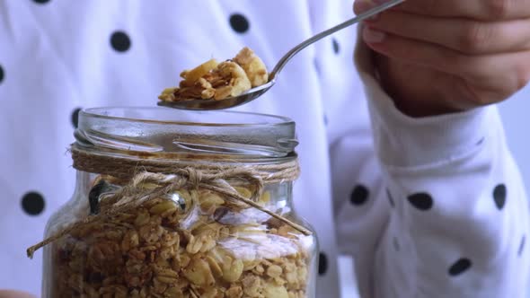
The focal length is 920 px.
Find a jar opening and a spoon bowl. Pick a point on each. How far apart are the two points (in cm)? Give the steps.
Jar opening: pixel (185, 132), depth ≈ 31.8 cm
Spoon bowl: pixel (222, 102), depth ≈ 34.2 cm
Offset in the image plane ≈ 1.6 cm
Depth offset = 34.2 − 31.8 = 2.4 cm
Total distance = √(offset in the image plane² + depth offset²) = √(1.6² + 2.4²) = 2.9 cm
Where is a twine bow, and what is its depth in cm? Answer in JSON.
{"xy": [172, 186], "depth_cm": 30.5}
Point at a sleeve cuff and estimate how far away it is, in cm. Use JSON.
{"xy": [423, 130], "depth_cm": 47.5}
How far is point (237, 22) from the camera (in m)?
0.547
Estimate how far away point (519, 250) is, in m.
0.544
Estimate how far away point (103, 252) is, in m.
0.311
